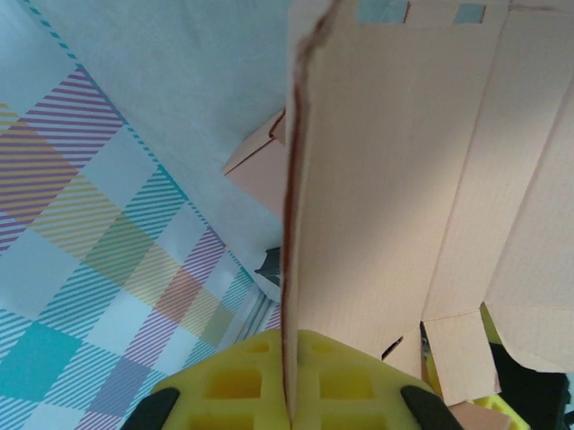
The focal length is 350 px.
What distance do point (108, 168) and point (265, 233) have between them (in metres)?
0.237

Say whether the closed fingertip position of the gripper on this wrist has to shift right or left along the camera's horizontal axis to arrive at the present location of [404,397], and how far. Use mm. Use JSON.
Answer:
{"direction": "right", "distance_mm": 19}

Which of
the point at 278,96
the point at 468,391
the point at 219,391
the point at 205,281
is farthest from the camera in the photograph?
the point at 205,281

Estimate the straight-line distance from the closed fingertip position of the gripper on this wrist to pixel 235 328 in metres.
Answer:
0.821

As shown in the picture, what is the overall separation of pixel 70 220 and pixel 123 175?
0.093m

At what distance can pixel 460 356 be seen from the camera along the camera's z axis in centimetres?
18.4

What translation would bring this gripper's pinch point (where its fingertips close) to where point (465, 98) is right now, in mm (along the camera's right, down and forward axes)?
(63, -77, 31)

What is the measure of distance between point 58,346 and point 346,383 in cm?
53.3

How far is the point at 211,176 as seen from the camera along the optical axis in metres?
0.467

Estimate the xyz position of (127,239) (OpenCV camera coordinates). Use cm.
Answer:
(-23.4, 3.5, 53.0)

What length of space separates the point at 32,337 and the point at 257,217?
12.80 inches

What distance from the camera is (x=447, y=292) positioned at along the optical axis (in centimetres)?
18.5

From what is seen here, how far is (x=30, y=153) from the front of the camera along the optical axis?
389 millimetres

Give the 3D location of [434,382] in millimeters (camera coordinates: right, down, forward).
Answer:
(79, 87, 183)

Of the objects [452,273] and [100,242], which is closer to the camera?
[452,273]

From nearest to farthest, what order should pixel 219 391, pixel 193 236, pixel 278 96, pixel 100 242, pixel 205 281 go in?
pixel 219 391 → pixel 278 96 → pixel 100 242 → pixel 193 236 → pixel 205 281

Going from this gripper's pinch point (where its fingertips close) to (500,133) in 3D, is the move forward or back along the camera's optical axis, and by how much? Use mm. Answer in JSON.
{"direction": "forward", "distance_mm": 45}

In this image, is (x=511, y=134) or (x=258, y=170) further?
(x=258, y=170)

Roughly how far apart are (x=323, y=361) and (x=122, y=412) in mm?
680

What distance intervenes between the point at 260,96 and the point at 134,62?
0.137 metres

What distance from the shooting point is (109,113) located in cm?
45.5

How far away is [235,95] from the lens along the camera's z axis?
311 millimetres

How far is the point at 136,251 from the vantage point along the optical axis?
550mm

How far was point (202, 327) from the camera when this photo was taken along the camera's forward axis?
74.7cm

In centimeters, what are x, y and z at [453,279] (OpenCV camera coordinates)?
(8.8, 3.2, 18.1)

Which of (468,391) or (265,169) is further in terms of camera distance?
(265,169)

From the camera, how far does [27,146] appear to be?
384 millimetres
